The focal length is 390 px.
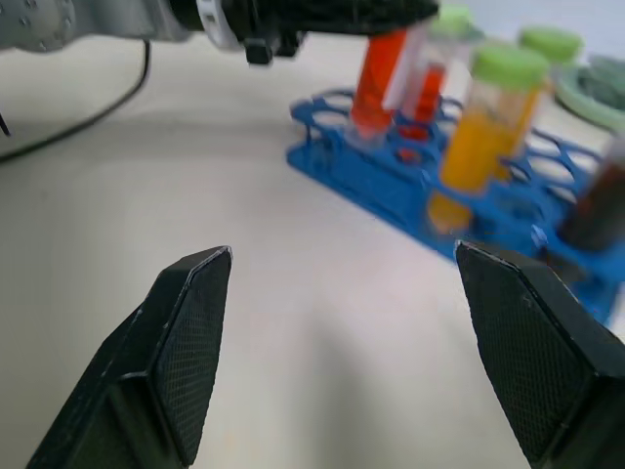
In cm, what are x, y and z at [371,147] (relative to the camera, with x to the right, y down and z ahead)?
(4.2, -5.7, 25.3)

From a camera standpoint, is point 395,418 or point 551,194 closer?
point 395,418

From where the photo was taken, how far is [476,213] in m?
0.232

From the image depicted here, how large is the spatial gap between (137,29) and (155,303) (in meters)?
0.232

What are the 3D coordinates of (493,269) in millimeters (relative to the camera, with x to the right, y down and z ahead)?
(39, 7, 81)

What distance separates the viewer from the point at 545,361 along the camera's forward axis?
6.4 centimetres

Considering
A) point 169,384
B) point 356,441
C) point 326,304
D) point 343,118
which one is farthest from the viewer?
point 343,118

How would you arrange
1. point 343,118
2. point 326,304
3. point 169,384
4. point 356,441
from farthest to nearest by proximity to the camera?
1. point 343,118
2. point 326,304
3. point 356,441
4. point 169,384

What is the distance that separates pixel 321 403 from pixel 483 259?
0.360ft

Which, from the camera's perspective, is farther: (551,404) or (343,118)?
(343,118)

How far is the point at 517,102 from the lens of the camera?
0.610 ft

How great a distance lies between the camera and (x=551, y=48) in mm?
215

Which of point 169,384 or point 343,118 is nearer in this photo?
point 169,384

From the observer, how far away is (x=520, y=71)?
0.579ft

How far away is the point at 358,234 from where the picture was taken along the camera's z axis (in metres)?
0.255

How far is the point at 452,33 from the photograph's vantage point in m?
0.248

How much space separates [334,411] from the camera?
0.536ft

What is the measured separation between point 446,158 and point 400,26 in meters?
0.078

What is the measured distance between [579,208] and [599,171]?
0.019 metres

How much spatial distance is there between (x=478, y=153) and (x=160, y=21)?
0.202 m

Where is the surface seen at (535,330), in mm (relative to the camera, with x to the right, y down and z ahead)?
(40, 17, 67)

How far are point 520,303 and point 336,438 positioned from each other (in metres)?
0.113

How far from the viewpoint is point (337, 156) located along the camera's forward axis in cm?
26.9
